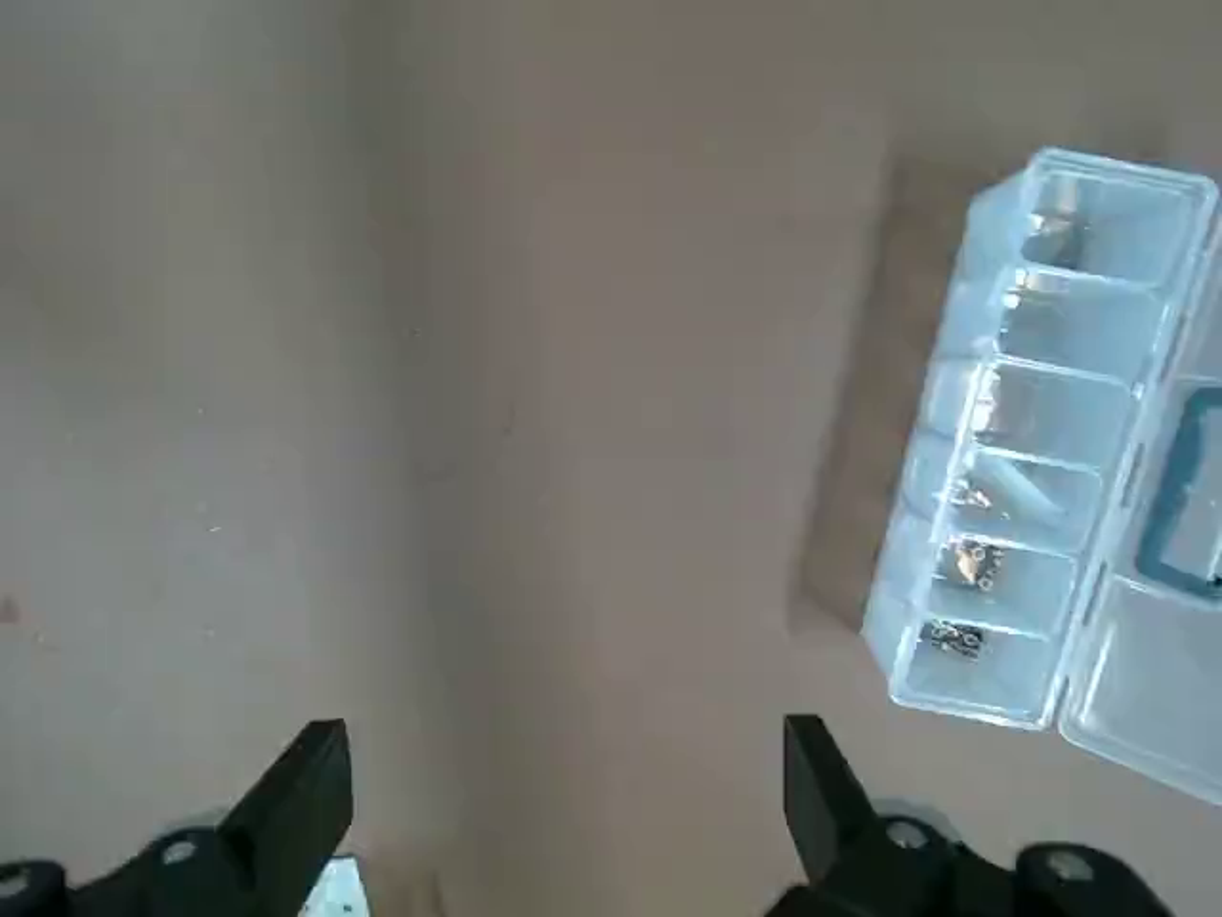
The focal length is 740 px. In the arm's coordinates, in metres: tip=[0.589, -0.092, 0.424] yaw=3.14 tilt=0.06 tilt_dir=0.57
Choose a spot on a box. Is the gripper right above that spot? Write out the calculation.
Box: at (1043, 526)
Going straight down, the gripper lands at: (629, 453)
Gap right in the picture ≈ 0.264 m
Gap up in the picture ≈ -0.035 m
Picture right, in the arm's axes = (cos(yaw), sin(yaw)) = (cos(3.14), sin(3.14)) = (-1.000, 0.002)
Picture up, in the arm's axes = (-sin(yaw), cos(yaw)) = (-0.002, -1.000)
Move = gap right × picture right + gap up × picture up = 0.264 × (-1.000, 0.002) + (-0.035) × (-0.002, -1.000) = (-0.264, 0.036) m
Goal = tip + move = (0.589, -0.092) + (-0.264, 0.036) = (0.325, -0.056) m
Length of the move = √((-0.264)² + 0.036²) = 0.266 m
Lined up (within 0.02 m)? 0.266 ≥ 0.02, so no
